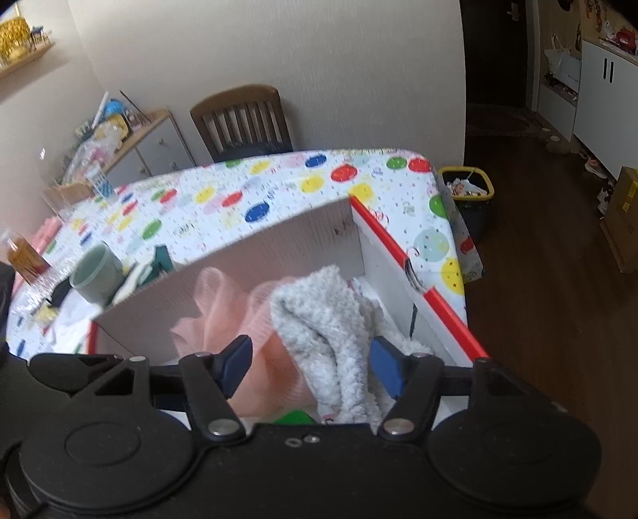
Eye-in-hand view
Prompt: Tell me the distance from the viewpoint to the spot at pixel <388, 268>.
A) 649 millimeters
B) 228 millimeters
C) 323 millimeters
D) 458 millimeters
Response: B) 228 millimeters

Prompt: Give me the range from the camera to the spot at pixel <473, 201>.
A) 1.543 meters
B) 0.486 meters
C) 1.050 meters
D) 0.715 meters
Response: C) 1.050 meters

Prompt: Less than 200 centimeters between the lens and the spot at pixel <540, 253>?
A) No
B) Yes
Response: B) Yes

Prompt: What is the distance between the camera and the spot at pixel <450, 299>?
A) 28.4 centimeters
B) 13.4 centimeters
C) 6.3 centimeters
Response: A) 28.4 centimeters

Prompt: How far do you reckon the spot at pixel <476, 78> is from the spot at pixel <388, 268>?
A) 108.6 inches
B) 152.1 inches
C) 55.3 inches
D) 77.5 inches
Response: A) 108.6 inches

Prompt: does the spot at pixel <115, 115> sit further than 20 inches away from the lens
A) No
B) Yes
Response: B) Yes

